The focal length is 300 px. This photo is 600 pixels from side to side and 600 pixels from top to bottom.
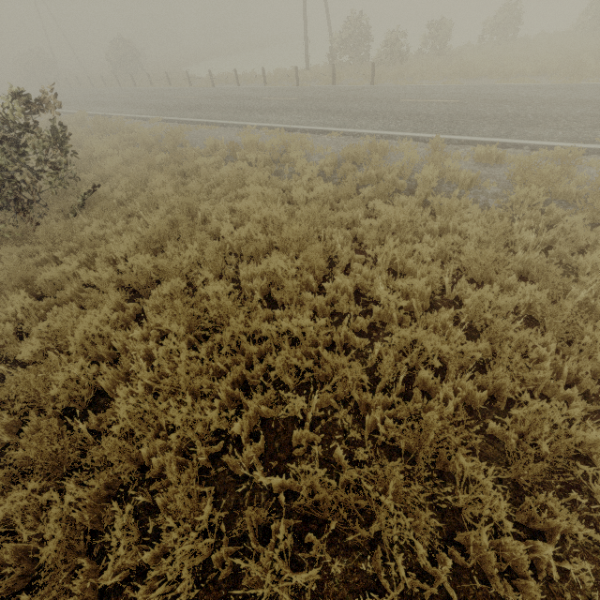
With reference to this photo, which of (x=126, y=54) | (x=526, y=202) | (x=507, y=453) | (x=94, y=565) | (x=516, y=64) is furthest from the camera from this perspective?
(x=126, y=54)

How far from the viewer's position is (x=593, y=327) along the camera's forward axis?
3777 millimetres

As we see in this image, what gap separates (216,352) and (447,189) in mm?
6352

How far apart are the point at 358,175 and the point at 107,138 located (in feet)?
41.8

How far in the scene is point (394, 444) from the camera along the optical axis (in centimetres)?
316

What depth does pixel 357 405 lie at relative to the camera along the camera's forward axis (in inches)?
144

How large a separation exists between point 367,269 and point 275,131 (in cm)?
924

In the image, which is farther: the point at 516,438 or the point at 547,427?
the point at 516,438

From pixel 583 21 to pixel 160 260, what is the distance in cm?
3046

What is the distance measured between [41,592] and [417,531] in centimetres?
309

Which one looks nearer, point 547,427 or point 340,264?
point 547,427

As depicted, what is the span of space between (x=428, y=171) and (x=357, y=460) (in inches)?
236

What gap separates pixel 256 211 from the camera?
20.6 ft

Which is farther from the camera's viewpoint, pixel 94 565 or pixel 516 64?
pixel 516 64

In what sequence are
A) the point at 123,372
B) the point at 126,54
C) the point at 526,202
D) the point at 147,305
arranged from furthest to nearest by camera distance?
the point at 126,54, the point at 526,202, the point at 147,305, the point at 123,372

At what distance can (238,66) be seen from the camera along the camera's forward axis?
34.9 metres

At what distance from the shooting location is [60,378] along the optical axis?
3.80m

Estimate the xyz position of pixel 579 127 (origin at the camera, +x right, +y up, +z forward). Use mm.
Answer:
(7659, 4708, 8211)

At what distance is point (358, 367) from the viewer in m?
3.38

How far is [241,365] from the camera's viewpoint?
3912 millimetres

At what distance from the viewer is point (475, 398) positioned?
3396 millimetres
